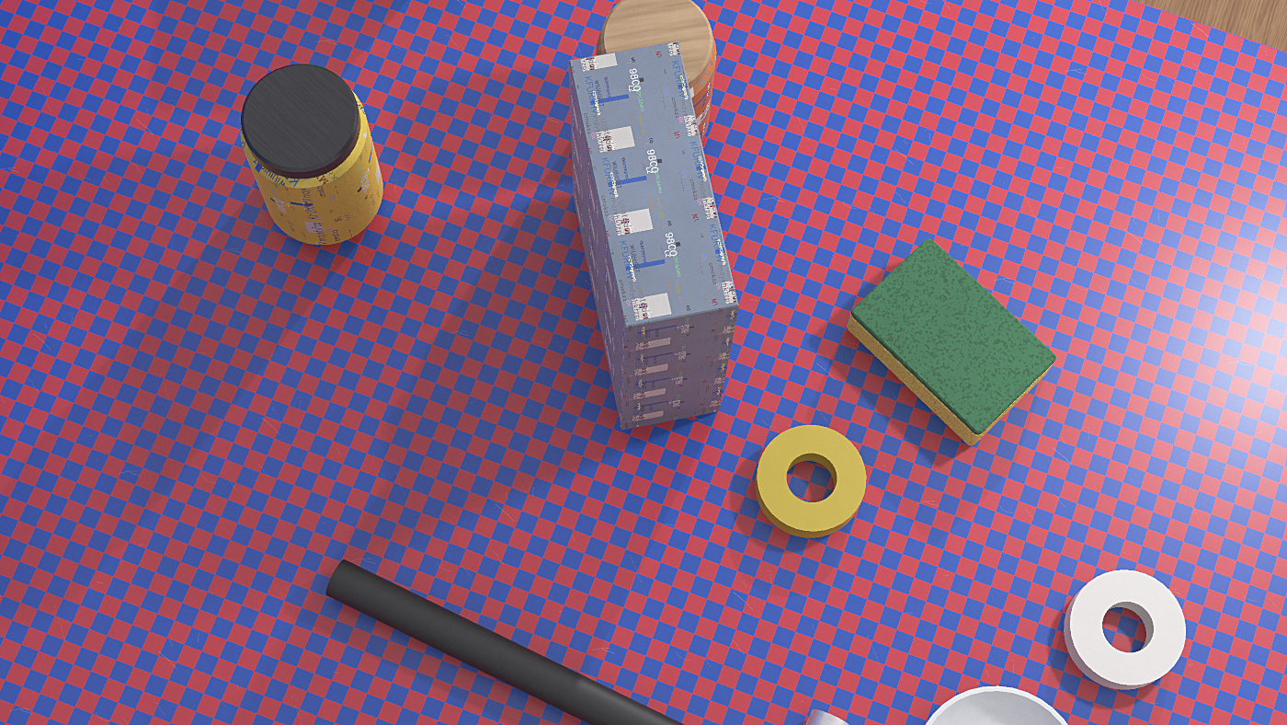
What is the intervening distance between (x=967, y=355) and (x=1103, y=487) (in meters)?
0.123

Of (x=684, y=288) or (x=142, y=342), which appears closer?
(x=684, y=288)

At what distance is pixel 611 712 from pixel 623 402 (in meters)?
0.188

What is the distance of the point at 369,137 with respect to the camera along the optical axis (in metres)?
1.333

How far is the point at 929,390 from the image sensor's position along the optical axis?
4.459 feet

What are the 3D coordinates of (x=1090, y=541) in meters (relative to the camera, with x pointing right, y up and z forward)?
(0.284, -0.113, 1.362)

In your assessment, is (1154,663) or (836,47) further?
(836,47)

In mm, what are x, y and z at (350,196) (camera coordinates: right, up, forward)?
(-184, 104, 1349)

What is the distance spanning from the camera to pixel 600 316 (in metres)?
1.370

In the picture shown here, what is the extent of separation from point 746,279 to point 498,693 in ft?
1.029

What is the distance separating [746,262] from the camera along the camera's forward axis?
4.636 ft

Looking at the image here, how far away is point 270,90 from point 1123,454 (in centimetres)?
58.5

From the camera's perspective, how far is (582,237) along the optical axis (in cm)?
140.8

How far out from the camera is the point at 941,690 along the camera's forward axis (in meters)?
1.333

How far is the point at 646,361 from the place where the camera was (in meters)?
1.243

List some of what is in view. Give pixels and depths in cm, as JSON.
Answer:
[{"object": "jar", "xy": [312, 154], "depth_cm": 129.4}, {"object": "sponge", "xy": [950, 341], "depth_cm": 136.4}]

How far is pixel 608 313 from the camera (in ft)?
4.242

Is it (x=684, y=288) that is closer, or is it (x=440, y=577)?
(x=684, y=288)
